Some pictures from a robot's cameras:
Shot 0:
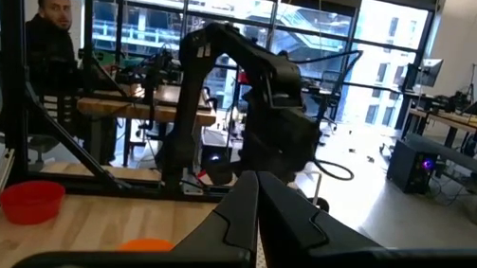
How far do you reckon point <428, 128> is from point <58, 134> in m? Approximately 4.11 m
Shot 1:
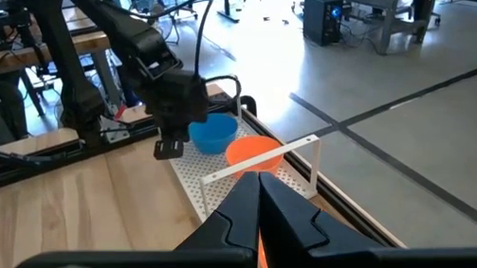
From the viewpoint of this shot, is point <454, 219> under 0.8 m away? No
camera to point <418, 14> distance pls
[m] Approximately 3.59 m
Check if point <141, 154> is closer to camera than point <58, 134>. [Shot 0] No
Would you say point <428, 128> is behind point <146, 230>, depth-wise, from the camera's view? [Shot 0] Yes
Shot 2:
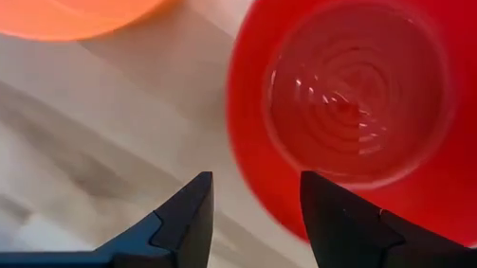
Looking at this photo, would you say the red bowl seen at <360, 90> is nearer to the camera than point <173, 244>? No
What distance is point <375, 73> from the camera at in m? Approximately 0.15 m
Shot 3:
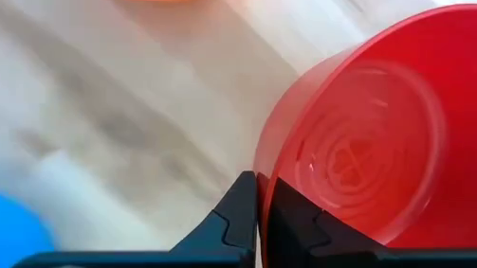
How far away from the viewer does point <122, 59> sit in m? Approximately 0.18 m
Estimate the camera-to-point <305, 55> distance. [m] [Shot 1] Approximately 3.42 m
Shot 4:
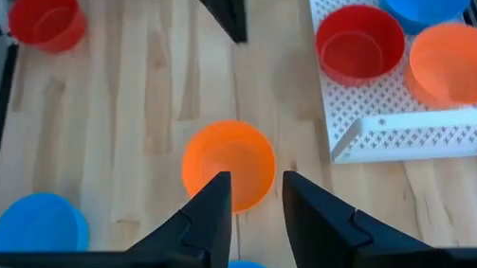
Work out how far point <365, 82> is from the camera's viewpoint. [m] Approximately 0.42 m
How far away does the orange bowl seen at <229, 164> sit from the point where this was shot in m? Approximately 0.43 m
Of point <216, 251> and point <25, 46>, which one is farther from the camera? Point <25, 46>
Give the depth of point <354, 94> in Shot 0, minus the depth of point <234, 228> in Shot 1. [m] 5.00 m
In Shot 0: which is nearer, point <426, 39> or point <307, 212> Point <307, 212>
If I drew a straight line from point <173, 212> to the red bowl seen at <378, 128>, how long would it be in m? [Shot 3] Approximately 0.13 m
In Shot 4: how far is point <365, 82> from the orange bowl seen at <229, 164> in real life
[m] Approximately 0.22 m
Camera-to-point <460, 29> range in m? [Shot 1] Approximately 3.85 m
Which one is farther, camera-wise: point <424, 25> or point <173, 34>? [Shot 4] Point <173, 34>
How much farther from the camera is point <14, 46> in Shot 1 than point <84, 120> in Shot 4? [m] 1.00 m
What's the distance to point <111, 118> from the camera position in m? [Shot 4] Approximately 0.47 m
